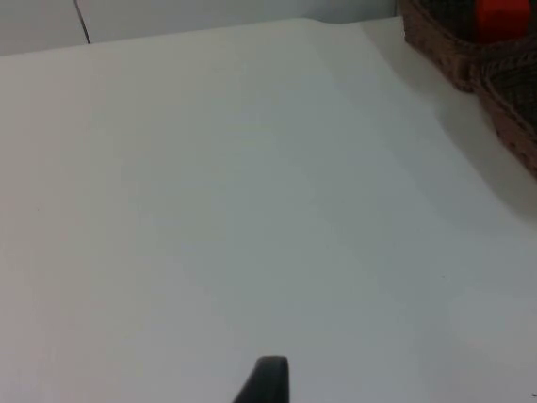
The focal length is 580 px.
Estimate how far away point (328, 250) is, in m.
0.506
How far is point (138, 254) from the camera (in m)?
0.506
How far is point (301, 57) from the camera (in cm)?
70.4
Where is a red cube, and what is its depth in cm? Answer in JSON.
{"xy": [503, 19], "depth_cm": 63.7}
